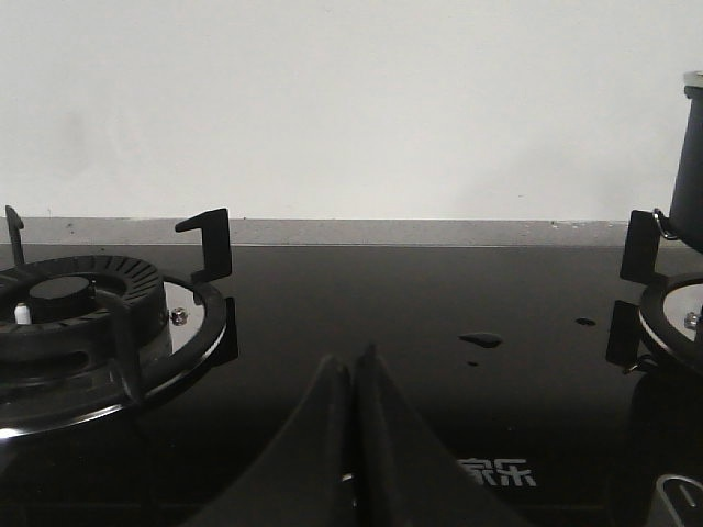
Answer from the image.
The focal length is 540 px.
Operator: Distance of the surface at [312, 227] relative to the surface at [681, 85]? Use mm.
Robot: Roughly 382 millimeters.
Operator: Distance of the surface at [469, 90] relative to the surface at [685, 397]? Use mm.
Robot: Roughly 337 millimeters.
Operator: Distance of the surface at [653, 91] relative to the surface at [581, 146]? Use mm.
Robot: Roughly 81 millimeters.
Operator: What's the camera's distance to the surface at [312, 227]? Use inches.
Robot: I'd estimate 21.5 inches.
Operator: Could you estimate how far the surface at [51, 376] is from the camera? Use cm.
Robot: 27.5 centimeters, roughly.
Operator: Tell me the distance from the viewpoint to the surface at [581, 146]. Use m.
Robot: Close to 0.542 meters.
